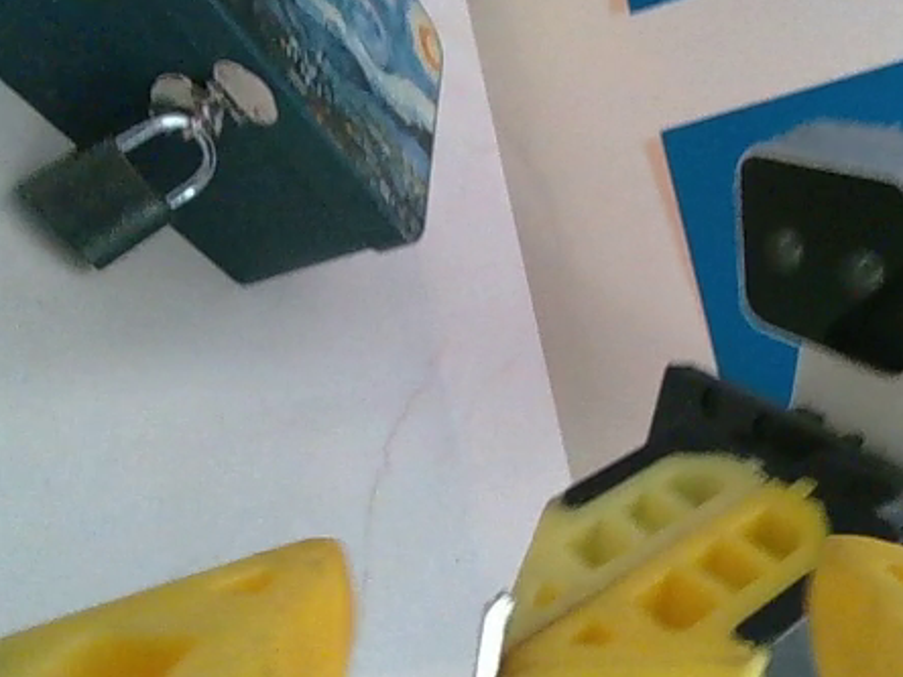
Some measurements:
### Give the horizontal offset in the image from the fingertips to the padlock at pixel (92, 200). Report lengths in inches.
Left 5.4in

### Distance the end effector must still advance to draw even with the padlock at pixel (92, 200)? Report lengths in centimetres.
14.2cm

